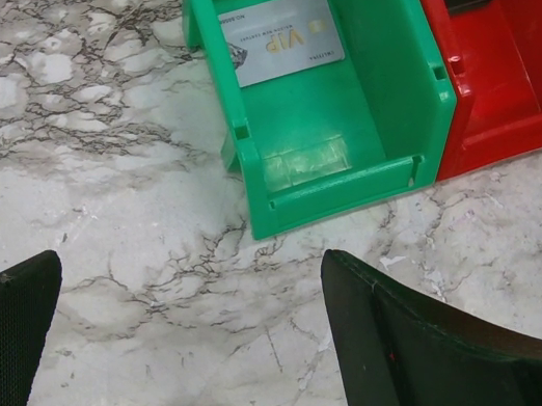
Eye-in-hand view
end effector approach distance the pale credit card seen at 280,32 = 21.3 centimetres
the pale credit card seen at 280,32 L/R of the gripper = Right
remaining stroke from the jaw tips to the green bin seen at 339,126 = 16.0 centimetres
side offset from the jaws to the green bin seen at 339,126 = 9.6 centimetres to the right
